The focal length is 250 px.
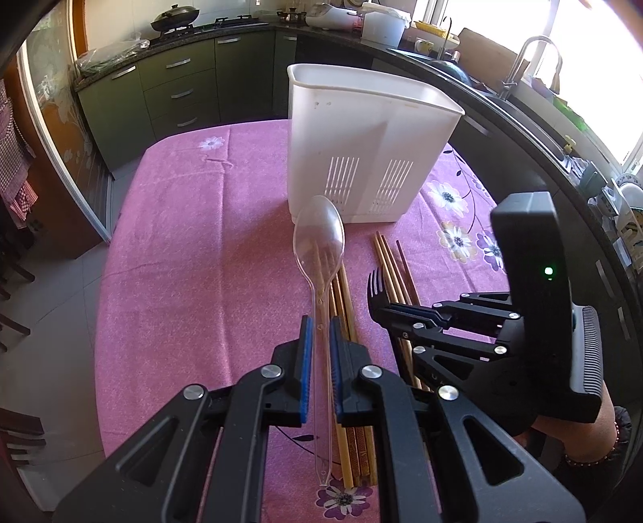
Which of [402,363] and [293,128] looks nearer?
[293,128]

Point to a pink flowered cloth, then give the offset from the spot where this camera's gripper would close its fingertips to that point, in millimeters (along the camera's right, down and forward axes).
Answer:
[193,241], offset (-136, -58, 112)

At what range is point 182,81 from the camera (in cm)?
101.8

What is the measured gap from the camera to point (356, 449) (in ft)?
0.53

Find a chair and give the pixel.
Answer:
(16,439)

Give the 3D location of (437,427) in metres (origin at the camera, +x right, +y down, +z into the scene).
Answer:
(0.036, 0.049, 0.056)

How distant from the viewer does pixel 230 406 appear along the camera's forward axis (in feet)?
0.20

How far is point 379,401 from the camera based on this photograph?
0.215ft

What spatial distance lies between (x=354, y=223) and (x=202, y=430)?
251 millimetres

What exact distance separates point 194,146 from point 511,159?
2.574 feet

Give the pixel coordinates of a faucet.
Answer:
(516, 70)

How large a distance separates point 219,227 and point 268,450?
0.743ft

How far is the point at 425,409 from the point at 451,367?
0.07 metres

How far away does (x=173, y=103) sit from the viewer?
110.3 cm

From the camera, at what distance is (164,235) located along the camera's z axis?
0.24 meters

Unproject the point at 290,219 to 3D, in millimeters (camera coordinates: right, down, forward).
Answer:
(-32, -49, 272)

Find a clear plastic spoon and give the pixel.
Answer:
(320, 237)

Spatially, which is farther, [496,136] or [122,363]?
[496,136]

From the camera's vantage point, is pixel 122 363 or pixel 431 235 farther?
pixel 431 235

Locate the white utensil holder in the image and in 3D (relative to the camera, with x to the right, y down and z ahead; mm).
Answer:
(362, 133), at (33, -99, 168)

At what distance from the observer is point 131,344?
0.582 ft

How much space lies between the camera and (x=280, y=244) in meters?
0.25
